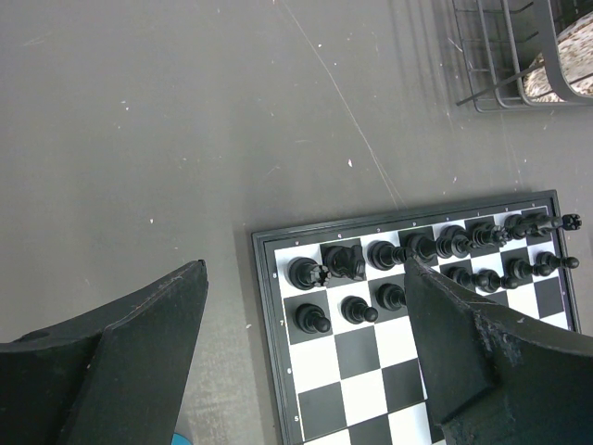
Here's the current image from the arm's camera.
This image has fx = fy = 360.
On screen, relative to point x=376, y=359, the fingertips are higher.
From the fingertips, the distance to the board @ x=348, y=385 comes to 6.7 inches.
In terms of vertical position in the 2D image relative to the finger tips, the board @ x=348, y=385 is further down.
